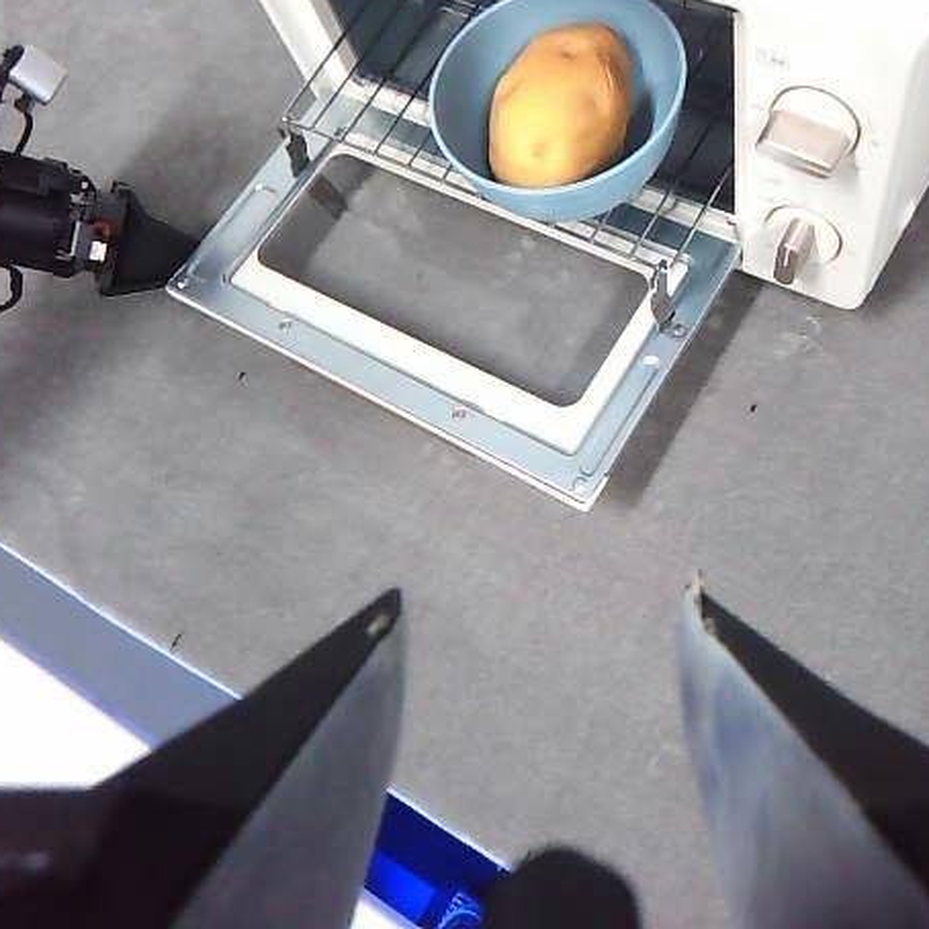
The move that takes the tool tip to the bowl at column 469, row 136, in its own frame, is 3.6 cm to the left, 4.5 cm up and 36.6 cm forward.
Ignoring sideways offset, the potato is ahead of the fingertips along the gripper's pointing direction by 32.4 cm.
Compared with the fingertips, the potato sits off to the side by 0.8 cm to the right.
